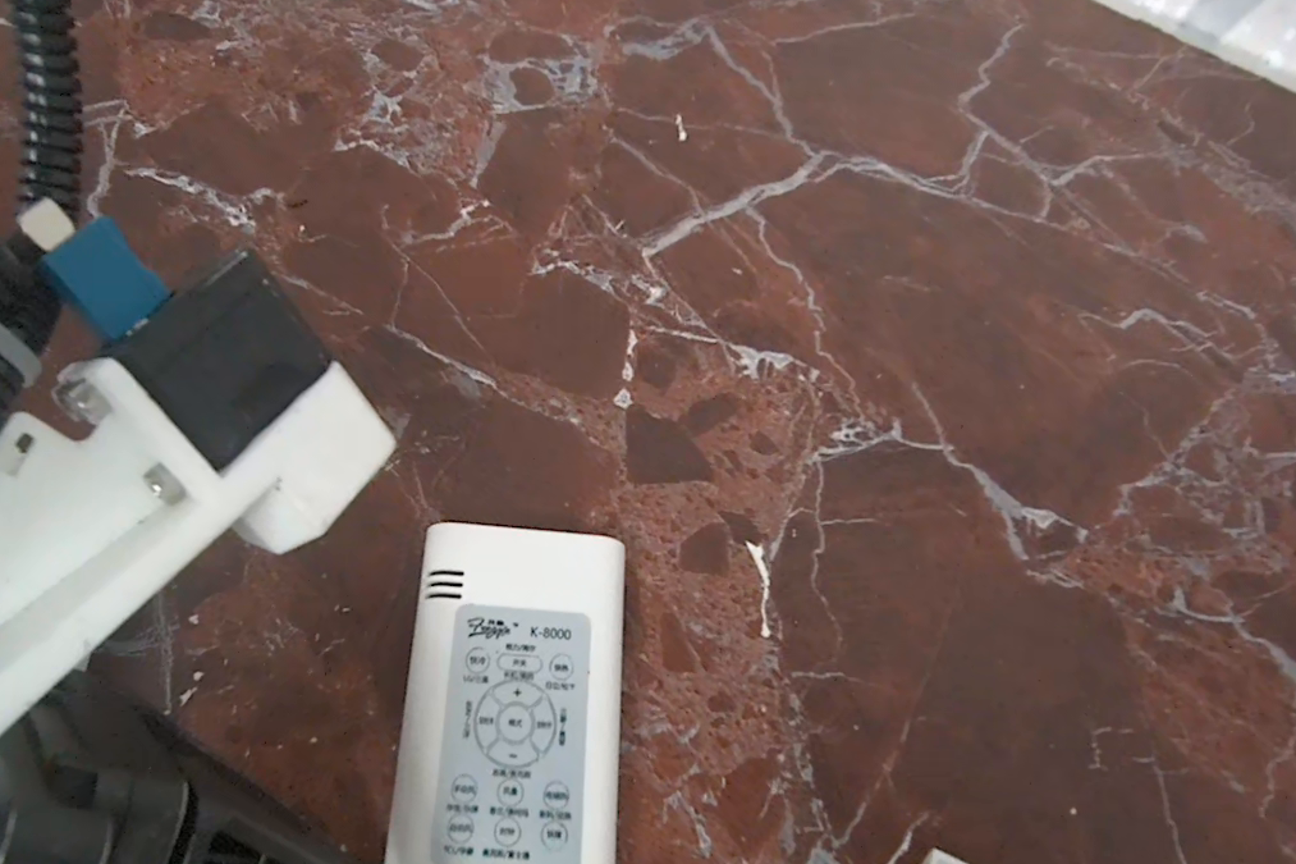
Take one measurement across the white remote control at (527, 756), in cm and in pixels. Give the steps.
Physical span ~ 5.3 cm
Opposite edges: (401, 745), (616, 764)
Apparent span = sqrt((616 - 401)**2 + (764 - 745)**2) = 216 px
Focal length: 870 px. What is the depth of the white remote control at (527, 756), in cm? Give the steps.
Distance = focal length * physical span / apparent span = 870 * 5.3 / 216 = 21.3 cm
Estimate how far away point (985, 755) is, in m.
0.231
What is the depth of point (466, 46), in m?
0.339
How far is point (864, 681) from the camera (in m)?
0.239
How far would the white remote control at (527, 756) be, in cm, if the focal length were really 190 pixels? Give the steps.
Distance = focal length * physical span / apparent span = 190 * 5.3 / 216 = 4.7 cm
